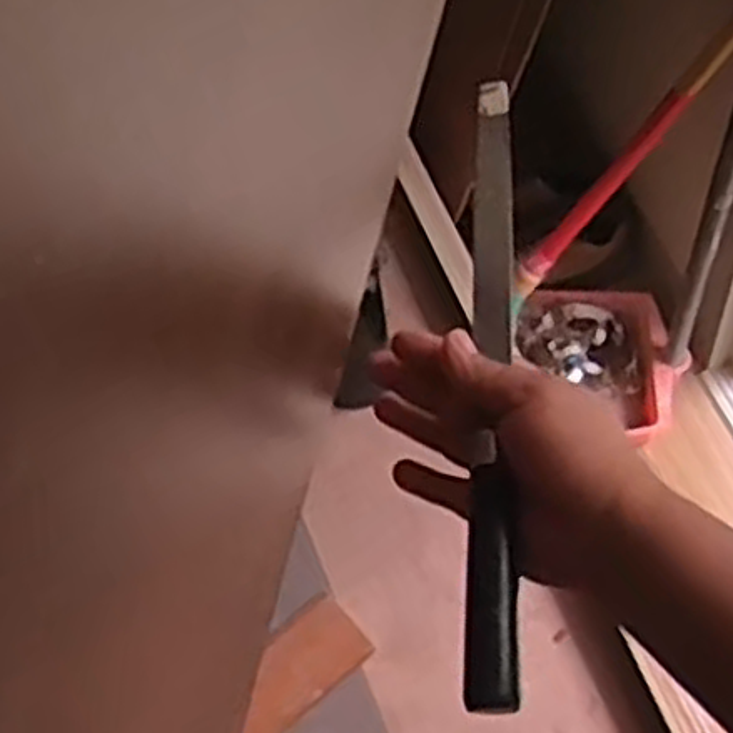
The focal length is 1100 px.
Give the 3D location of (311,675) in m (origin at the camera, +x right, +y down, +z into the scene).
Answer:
(-0.044, 0.258, 0.922)

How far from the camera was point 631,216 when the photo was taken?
1615 millimetres

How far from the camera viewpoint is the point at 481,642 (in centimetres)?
46.5

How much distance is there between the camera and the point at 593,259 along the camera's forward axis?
1.72 metres

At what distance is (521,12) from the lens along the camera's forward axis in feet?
4.20

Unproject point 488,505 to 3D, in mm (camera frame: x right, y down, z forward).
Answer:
(55, 62, 484)

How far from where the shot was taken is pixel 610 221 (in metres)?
1.67

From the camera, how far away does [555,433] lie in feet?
1.51

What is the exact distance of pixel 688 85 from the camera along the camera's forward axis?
120.6cm

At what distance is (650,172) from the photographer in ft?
4.93

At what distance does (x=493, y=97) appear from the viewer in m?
0.59
